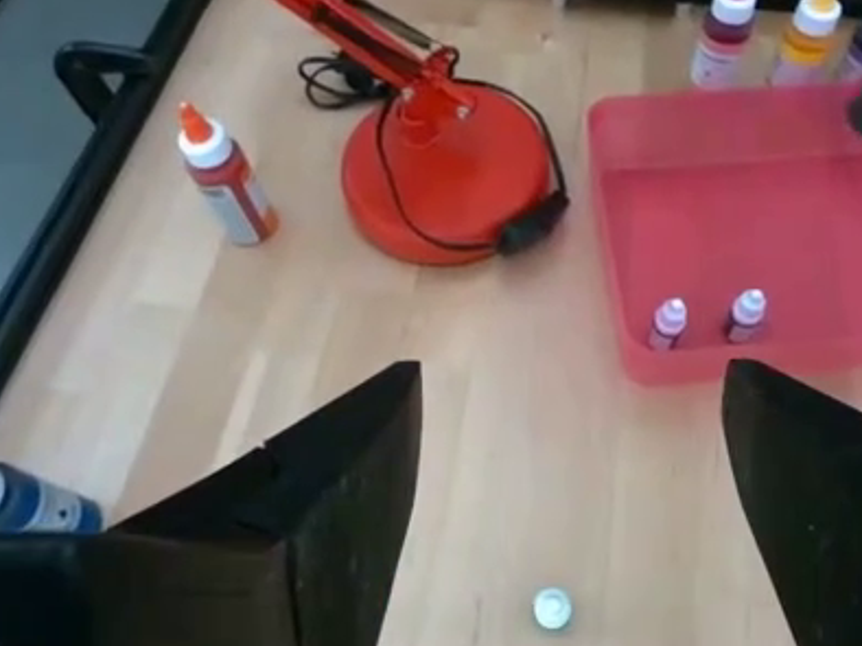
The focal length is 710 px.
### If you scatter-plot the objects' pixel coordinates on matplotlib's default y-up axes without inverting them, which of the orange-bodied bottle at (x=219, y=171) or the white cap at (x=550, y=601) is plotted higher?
The white cap

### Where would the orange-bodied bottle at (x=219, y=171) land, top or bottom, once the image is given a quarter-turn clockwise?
Top

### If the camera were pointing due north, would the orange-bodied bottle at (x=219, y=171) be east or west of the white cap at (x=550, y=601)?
West

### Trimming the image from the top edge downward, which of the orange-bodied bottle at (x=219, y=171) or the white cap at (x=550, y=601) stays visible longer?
The white cap

